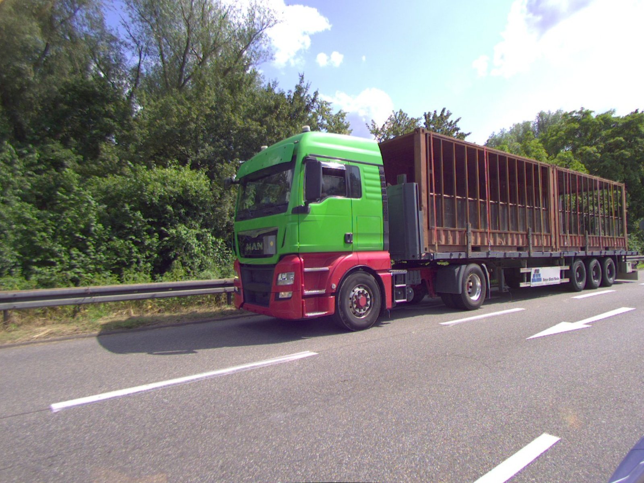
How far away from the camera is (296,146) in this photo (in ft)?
21.9

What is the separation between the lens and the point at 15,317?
7.42 meters

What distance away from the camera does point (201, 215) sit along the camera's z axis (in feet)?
44.4

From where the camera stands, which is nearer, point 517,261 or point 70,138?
point 517,261

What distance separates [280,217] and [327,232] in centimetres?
84

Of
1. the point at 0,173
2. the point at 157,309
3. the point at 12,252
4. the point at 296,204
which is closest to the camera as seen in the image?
the point at 296,204

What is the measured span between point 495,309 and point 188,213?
9.68 metres

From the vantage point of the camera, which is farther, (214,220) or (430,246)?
(214,220)

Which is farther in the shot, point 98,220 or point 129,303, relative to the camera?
point 98,220

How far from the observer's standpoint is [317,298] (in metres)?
6.85

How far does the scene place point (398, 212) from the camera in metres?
8.45

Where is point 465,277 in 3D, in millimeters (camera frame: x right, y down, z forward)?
(3286, 786, 9031)

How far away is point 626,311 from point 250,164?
8462 mm

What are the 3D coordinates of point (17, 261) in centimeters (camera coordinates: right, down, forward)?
(-740, 47, 1000)

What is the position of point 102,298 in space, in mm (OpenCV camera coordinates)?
(-4190, 1045, 7810)

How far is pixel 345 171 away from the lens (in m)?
7.40

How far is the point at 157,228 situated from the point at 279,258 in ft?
23.3

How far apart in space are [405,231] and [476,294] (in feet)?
8.85

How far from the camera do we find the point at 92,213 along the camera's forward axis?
38.3ft

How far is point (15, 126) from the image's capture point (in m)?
20.6

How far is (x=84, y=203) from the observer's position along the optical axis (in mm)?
11882

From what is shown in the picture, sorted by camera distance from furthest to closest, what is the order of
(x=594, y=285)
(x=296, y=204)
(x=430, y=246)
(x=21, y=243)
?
(x=594, y=285)
(x=21, y=243)
(x=430, y=246)
(x=296, y=204)

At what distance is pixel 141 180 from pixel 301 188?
7.74 m
